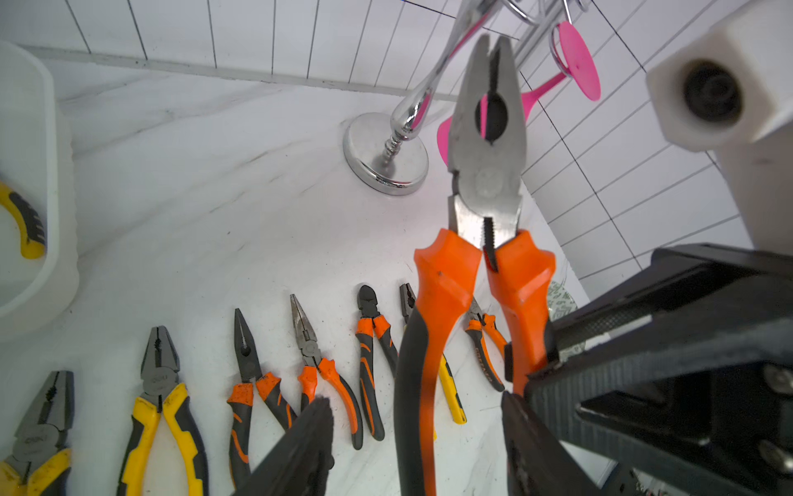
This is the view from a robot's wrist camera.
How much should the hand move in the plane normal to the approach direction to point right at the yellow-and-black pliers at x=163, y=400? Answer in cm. 20.6 cm to the left, 12.2 cm down.
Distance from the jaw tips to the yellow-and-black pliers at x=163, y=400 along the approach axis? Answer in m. 0.092 m.
